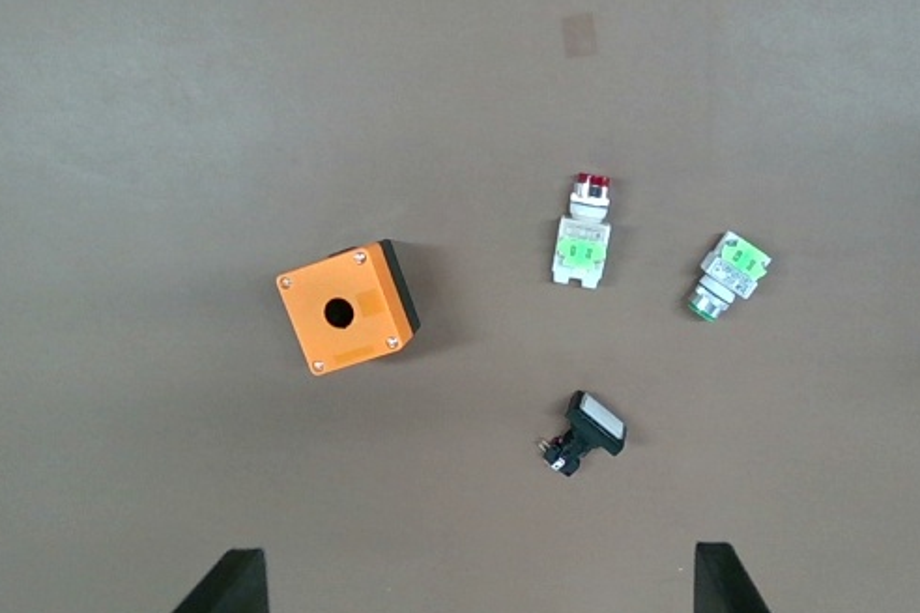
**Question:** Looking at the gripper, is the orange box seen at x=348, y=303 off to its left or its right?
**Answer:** Left

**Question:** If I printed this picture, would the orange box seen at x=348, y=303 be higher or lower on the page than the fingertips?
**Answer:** Higher

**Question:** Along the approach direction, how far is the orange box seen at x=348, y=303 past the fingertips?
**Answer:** 36.1 centimeters

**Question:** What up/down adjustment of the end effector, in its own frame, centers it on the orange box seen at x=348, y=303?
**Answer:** Up 2.0 centimeters

